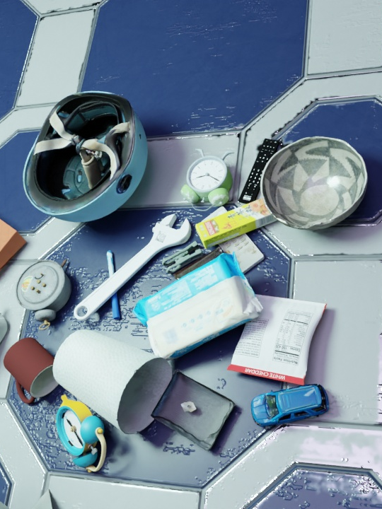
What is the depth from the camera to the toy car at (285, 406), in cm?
99.9
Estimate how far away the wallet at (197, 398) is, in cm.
104.8
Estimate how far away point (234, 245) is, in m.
1.161
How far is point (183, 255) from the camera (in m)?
1.166
